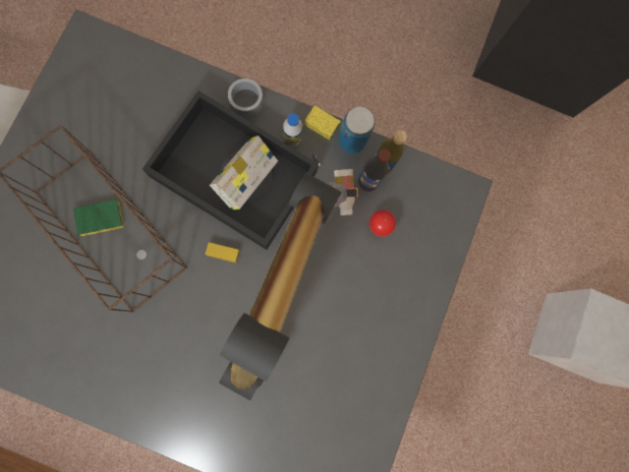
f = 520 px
From the camera's point of view, is the box at (244, 173) more than 0.6 meters away?
Yes.
How far is it from the jar at (356, 129) over to the box at (244, 173) in m?
~0.31 meters
dist point (57, 175) to the bottle at (292, 130) in m?
Roughly 0.65 meters in a straight line.
does the camera sit more than 2.7 meters from the bottle at (292, 130)
No.
At what distance from the camera does the jar at (356, 129) appear in m?
I'd say 1.33 meters.
